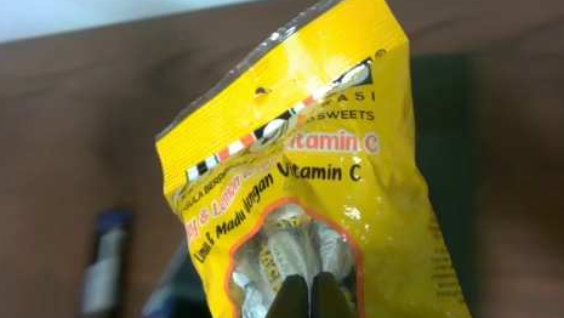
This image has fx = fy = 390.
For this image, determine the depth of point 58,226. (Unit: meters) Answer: It's about 0.462 meters away.
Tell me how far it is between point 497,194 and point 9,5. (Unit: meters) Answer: About 0.722 meters, straight-line.
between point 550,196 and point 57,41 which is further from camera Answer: Point 57,41 lies farther out.
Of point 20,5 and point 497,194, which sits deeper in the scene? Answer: It would be point 20,5.
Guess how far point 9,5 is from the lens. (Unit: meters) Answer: I'd estimate 0.624 meters.
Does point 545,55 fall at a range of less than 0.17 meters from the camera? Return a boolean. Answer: false
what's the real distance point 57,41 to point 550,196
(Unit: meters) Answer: About 0.683 meters.
